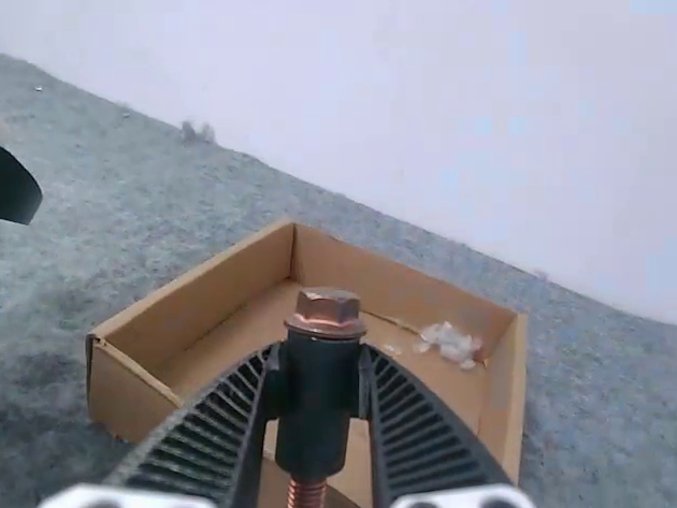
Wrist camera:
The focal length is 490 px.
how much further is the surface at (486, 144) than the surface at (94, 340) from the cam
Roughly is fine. 9 in
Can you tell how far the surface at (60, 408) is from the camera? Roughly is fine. 9 in
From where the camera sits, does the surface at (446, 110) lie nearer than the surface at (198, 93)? Yes
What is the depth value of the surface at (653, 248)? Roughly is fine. 17 in
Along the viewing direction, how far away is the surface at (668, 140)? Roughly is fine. 15 in
